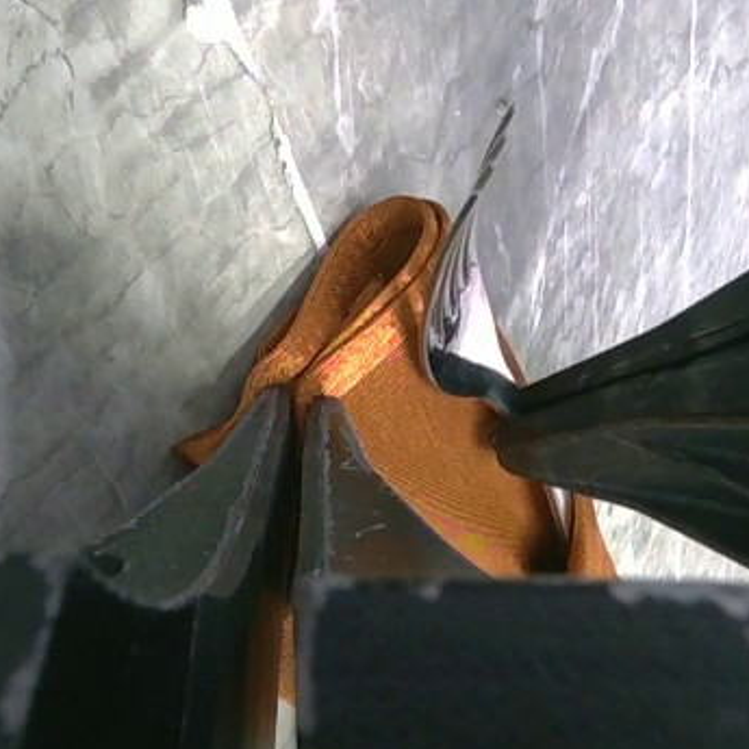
how far is the hand from the cloth at 350,346 at the finger tips
=> 0.6 inches
